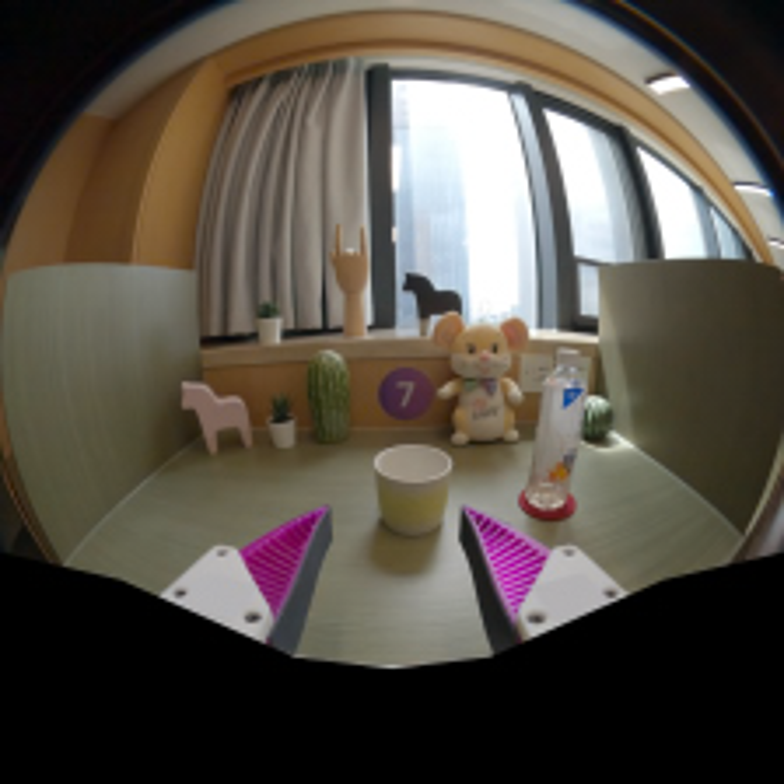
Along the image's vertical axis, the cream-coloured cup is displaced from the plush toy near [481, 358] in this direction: down.
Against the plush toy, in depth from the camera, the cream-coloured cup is closer.
